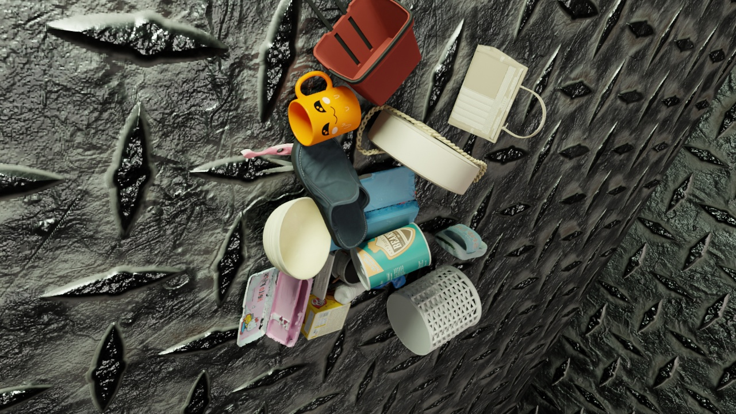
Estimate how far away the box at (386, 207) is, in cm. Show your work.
Edges: (409, 169), (364, 239)
Actual span ≈ 17.4 cm
Span in the image = √((409 - 364)² + (239 - 169)²) = 83 px
Focal length ≈ 530 px
Depth = focal length · actual span / span in the image = 530 · 17.4 / 83 = 111.1 cm
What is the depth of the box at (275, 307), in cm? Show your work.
Edges: (273, 267), (256, 340)
Actual span ≈ 15.4 cm
Span in the image = √((273 - 256)² + (340 - 267)²) = 75 px
Depth = focal length · actual span / span in the image = 530 · 15.4 / 75 = 108.8 cm
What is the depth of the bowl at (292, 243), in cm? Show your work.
Edges: (300, 197), (300, 279)
Actual span ≈ 15.3 cm
Span in the image = 279 - 197 = 82 px
Depth = focal length · actual span / span in the image = 530 · 15.3 / 82 = 98.9 cm
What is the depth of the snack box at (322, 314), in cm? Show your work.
Edges: (301, 333), (349, 303)
Actual span ≈ 13.2 cm
Span in the image = √((349 - 301)² + (333 - 303)²) = 57 px
Depth = focal length · actual span / span in the image = 530 · 13.2 / 57 = 122.7 cm
